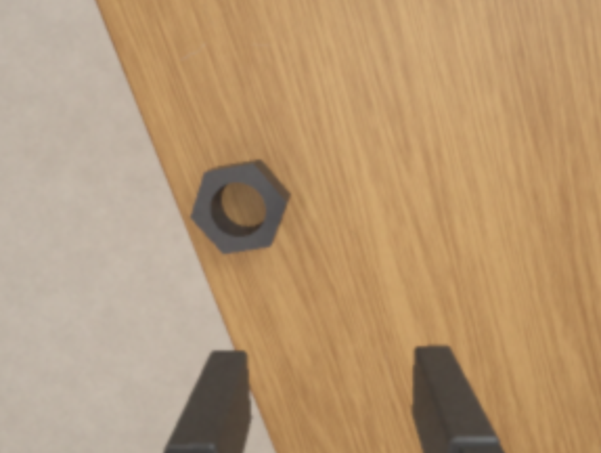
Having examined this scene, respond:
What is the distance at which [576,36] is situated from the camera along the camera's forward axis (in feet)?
0.524

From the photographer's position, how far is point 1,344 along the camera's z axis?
1.328 metres

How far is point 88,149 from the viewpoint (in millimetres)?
1165

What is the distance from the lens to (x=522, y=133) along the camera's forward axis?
0.170 metres

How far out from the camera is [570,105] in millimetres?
166

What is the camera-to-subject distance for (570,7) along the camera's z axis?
158mm

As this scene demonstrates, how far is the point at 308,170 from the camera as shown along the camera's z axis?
0.181 meters

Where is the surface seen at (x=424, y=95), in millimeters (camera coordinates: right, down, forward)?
(48, -51, 170)

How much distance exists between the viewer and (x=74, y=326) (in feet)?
4.244
